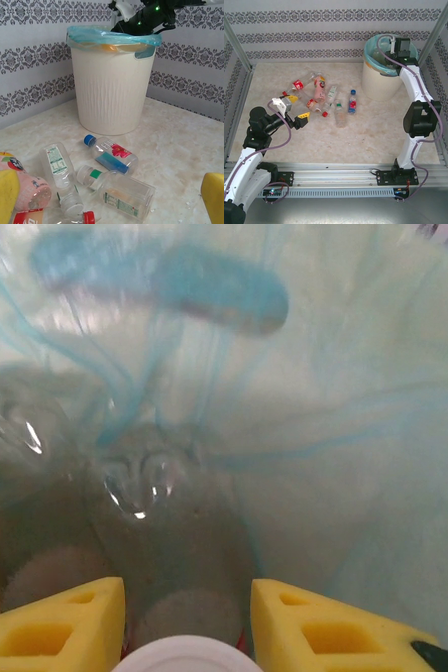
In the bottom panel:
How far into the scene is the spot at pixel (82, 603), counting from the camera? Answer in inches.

3.0in

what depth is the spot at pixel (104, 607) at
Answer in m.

0.074m

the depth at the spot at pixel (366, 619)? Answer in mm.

73mm

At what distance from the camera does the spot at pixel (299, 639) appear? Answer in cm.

6.5cm

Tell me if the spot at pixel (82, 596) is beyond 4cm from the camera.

yes

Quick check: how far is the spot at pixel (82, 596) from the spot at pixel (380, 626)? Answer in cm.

5.6cm

